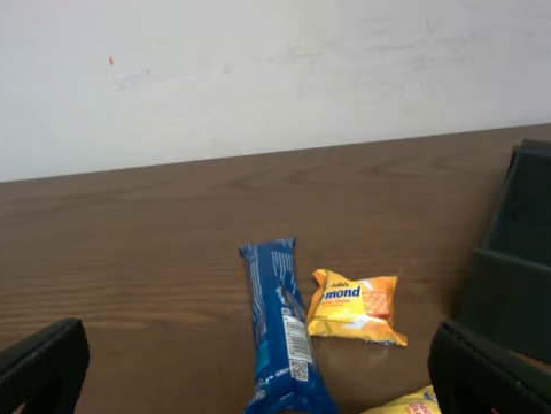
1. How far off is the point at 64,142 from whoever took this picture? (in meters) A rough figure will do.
0.60 meters
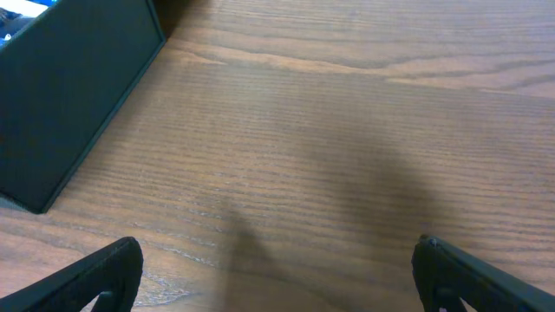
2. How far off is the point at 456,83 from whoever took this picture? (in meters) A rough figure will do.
0.23 meters
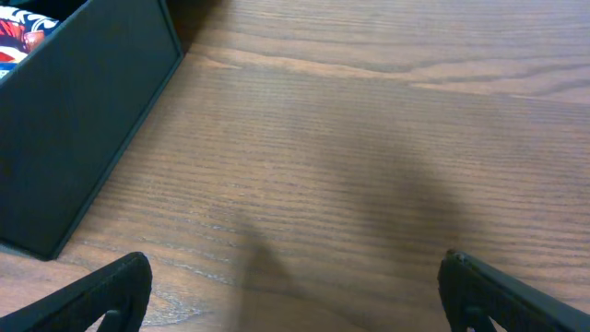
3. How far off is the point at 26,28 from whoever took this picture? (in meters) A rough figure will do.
0.18 meters
